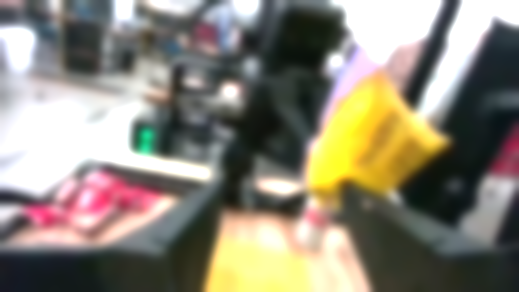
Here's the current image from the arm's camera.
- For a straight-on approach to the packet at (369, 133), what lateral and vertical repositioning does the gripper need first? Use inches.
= right by 1.2 and up by 1.0
